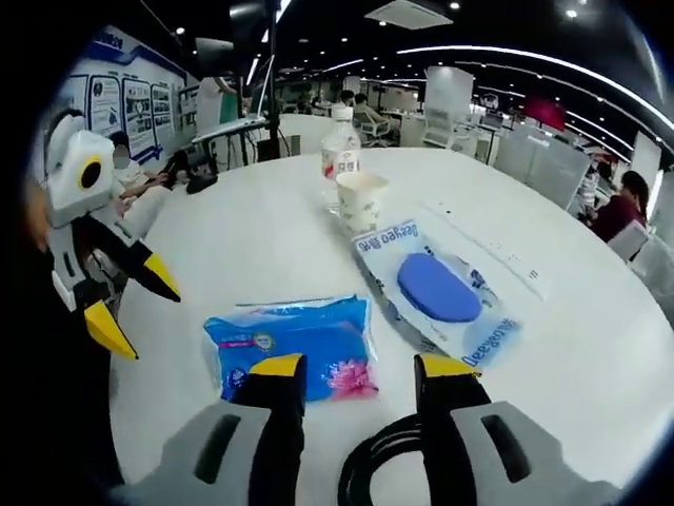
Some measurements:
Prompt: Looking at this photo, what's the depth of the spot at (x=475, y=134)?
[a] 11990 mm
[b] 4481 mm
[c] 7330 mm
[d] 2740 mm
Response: d

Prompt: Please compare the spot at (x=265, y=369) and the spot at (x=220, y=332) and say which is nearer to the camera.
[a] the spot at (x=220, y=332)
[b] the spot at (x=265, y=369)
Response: b

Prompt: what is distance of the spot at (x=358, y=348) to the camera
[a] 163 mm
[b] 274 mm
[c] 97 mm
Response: a

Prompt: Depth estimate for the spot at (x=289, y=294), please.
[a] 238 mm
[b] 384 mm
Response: a

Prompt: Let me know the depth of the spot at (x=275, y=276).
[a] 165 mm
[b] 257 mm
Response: b

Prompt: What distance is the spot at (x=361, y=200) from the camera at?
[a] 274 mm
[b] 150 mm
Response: a

